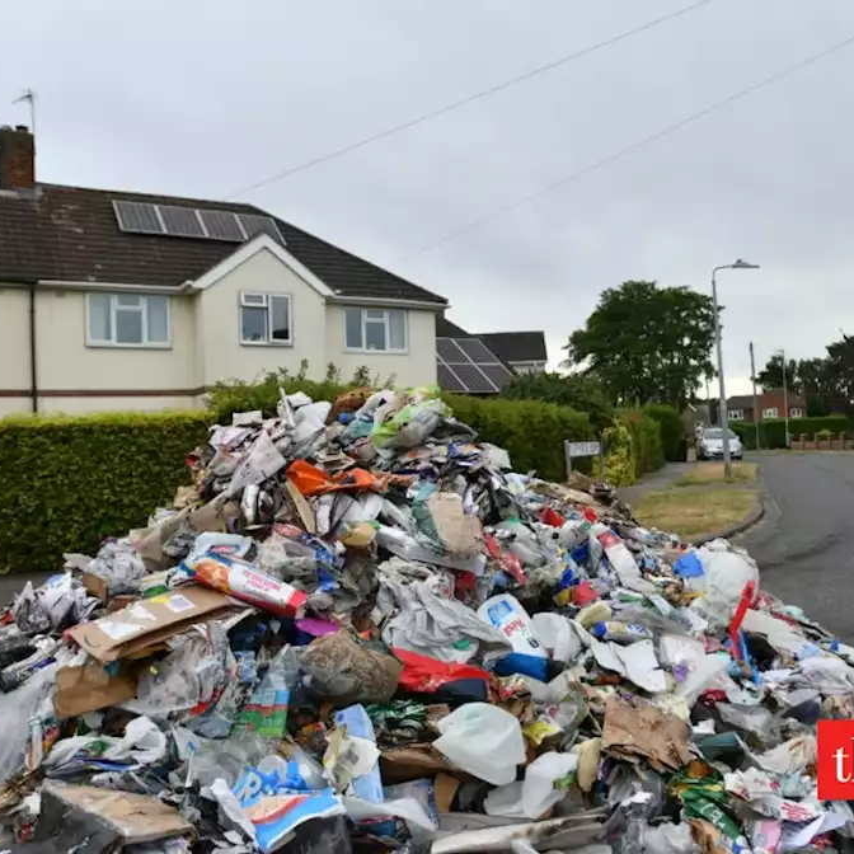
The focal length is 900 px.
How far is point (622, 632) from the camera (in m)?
5.480
